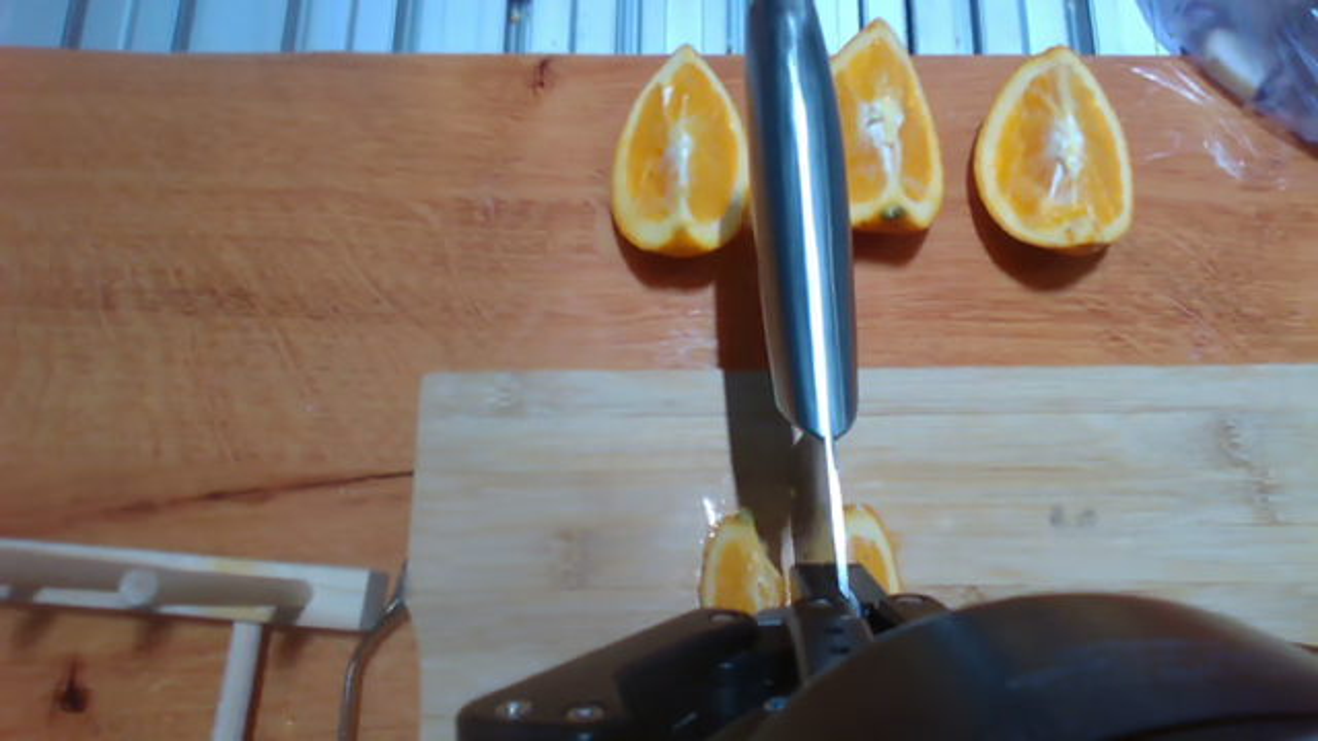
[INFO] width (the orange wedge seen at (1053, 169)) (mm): 54
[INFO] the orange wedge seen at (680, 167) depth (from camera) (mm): 322
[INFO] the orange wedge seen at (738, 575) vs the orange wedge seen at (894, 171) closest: orange wedge seen at (738, 575)
